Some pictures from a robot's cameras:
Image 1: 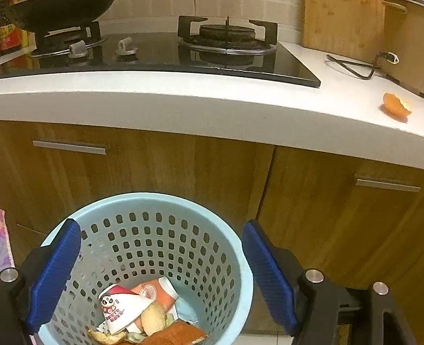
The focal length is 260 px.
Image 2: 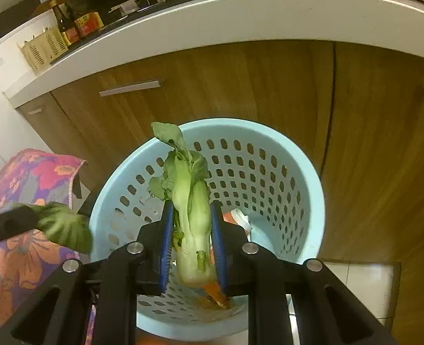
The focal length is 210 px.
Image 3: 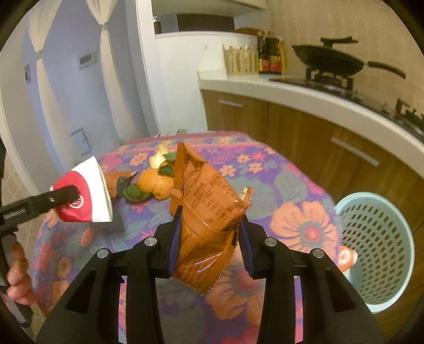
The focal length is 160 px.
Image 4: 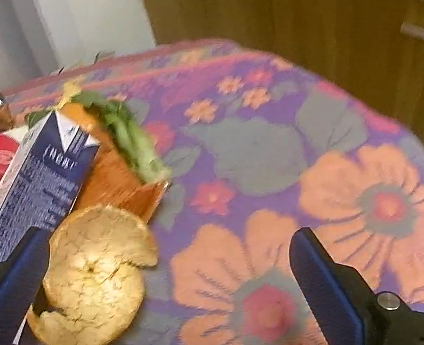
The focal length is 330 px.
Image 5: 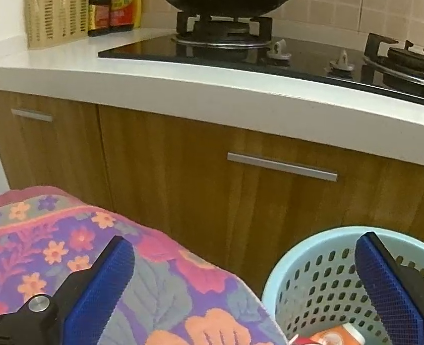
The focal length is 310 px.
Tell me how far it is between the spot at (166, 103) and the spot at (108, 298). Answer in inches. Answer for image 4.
8

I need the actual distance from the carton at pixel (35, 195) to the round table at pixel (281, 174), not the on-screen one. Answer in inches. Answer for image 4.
6

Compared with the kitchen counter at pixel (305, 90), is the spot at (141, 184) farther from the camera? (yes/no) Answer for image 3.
no

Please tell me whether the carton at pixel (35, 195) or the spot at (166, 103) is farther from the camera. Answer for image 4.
spot at (166, 103)

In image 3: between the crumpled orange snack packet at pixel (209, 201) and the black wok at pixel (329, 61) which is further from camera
black wok

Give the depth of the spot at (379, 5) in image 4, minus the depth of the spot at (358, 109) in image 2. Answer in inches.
5

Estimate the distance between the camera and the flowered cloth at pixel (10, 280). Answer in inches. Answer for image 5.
9

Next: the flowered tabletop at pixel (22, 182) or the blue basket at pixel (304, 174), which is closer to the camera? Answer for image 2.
blue basket

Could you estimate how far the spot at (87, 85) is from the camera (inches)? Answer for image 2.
13

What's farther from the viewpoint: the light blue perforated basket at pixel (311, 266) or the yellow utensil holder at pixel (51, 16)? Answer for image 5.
yellow utensil holder

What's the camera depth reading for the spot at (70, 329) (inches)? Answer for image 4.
5

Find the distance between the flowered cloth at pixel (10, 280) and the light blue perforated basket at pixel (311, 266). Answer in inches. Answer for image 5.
13

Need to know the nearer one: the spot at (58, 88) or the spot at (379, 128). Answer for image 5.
spot at (379, 128)

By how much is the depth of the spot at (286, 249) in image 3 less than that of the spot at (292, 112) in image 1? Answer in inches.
8

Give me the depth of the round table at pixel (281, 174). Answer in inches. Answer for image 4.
8

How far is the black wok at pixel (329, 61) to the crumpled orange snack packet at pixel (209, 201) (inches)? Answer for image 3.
24

